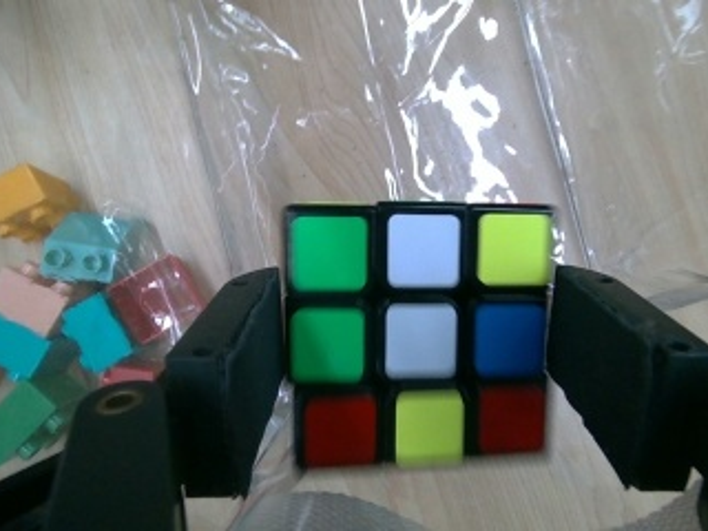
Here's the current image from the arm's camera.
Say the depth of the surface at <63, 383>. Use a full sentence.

The surface at <63, 383> appears at a camera distance of 23.2 centimetres.

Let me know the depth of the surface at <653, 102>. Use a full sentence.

In camera coordinates, the surface at <653, 102> has a depth of 28.4 centimetres.

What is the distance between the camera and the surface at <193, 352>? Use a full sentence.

From the lens, the surface at <193, 352> is about 7.1 centimetres away.

